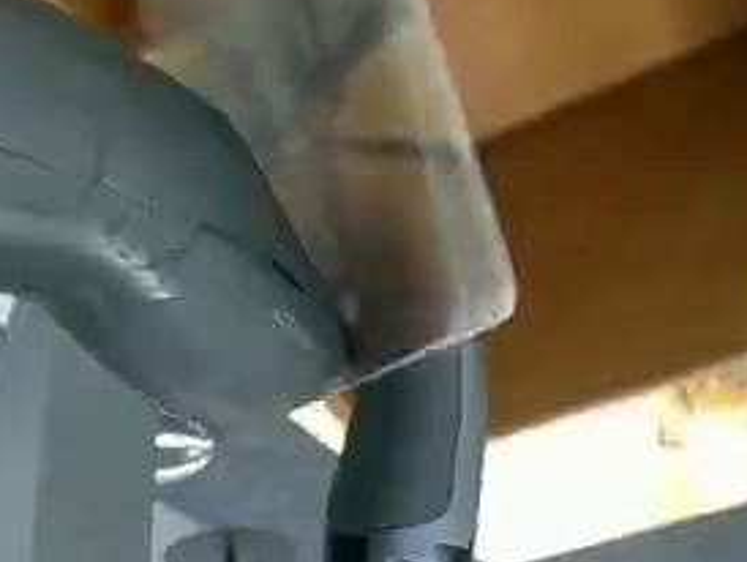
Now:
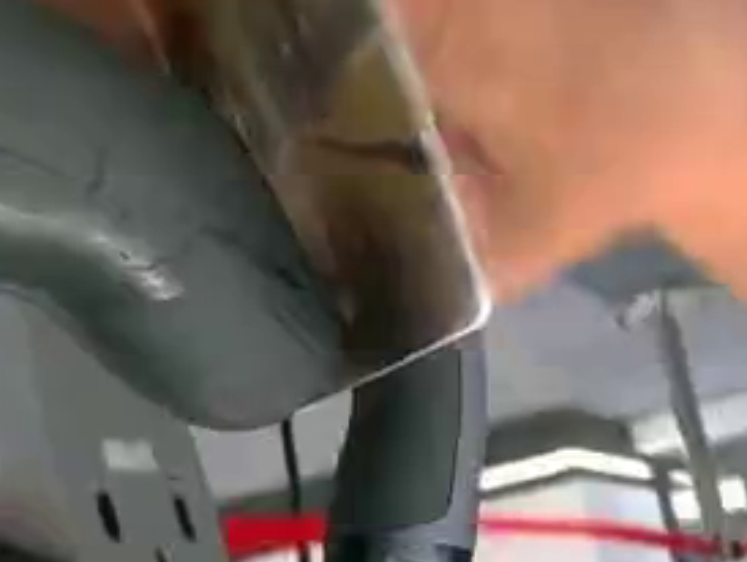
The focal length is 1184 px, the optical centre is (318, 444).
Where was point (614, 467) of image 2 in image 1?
out of view
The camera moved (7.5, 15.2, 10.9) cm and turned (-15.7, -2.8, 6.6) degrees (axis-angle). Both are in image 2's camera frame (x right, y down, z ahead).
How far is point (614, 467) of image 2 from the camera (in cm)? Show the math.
In image 1: out of view, so can't triangulate
Depth by eye ≈ 545.9 cm
